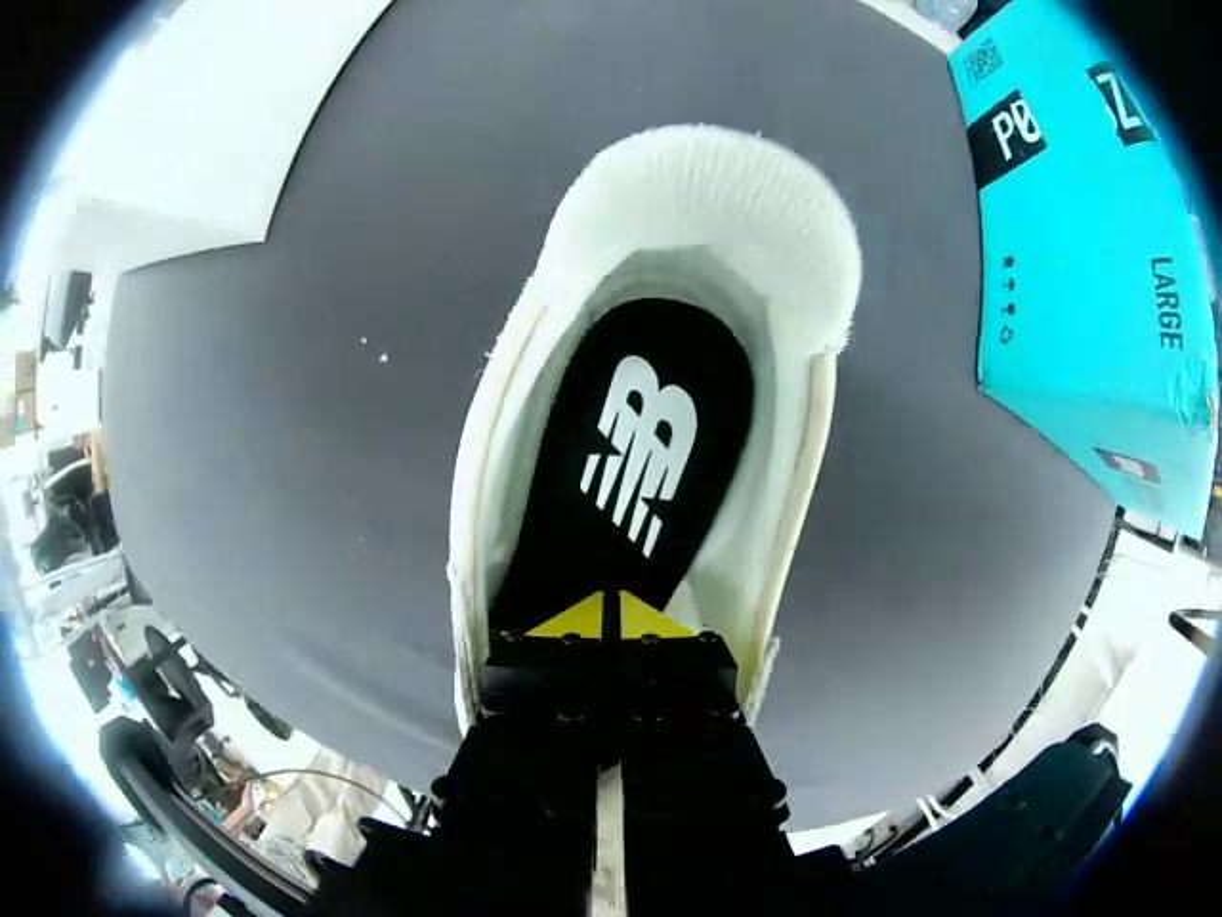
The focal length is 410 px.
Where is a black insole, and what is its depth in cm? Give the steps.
Pixel: (646, 428)
Opposite edges: (541, 450), (717, 509)
Span in pixels = √((717 − 541)² + (509 − 450)²) = 186 px
Physical span ≈ 5.7 cm
Depth = focal length × physical span ÷ span in pixels = 410 × 5.7 ÷ 186 = 12.6 cm
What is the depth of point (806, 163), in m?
0.136
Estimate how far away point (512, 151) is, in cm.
14.0
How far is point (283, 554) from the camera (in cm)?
18.0
